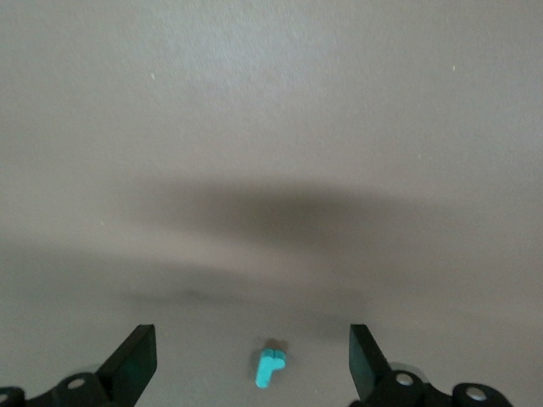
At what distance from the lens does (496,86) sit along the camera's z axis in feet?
0.595

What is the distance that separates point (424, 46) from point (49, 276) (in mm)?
258

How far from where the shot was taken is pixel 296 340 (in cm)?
21.8

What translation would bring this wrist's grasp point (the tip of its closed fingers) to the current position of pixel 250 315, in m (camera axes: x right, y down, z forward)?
(-0.005, 0.008, 0.049)

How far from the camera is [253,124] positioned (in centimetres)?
18.4

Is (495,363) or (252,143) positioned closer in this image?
(252,143)

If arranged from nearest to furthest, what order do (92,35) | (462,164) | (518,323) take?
(92,35) → (462,164) → (518,323)

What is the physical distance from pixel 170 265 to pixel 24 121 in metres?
0.114

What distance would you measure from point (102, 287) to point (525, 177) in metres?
0.267

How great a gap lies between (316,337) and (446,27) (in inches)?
7.79

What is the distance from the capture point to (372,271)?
8.16 inches

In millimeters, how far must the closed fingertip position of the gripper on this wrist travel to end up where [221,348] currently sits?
68

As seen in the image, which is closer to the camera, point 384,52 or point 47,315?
point 384,52

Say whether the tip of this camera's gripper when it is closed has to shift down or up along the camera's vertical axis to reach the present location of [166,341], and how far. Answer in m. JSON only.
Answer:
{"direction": "down", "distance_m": 0.026}

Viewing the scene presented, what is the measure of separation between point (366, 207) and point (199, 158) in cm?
10.2

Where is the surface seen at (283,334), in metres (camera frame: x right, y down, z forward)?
(0.006, 0.084, 0.217)

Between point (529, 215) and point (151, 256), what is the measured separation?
0.233 m

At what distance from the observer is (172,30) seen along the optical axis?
0.172 m

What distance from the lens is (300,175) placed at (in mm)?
191

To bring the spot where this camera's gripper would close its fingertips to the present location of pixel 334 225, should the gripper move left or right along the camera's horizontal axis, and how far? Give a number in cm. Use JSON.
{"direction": "right", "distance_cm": 4.7}

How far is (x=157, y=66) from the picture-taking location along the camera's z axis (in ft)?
0.576

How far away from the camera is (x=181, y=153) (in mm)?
187

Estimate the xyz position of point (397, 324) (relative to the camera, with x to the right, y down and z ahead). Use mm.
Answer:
(82, 78, 217)

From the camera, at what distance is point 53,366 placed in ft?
0.718

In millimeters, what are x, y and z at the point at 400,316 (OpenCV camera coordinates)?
(83, 72, 215)

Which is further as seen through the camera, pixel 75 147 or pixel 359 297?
pixel 359 297

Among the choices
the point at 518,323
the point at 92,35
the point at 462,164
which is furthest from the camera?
the point at 518,323
